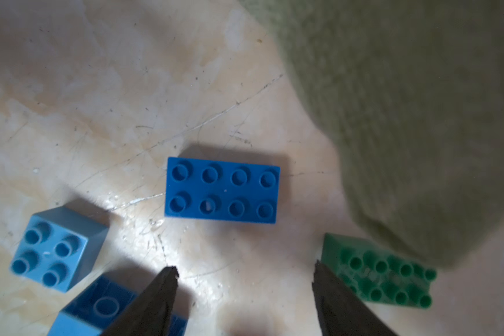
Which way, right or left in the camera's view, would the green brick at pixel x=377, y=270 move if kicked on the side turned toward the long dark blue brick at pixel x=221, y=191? Right.
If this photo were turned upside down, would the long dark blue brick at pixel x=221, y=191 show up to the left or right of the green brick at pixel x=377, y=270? Right.
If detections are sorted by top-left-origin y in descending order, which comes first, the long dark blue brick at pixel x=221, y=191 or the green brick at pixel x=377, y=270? The green brick.
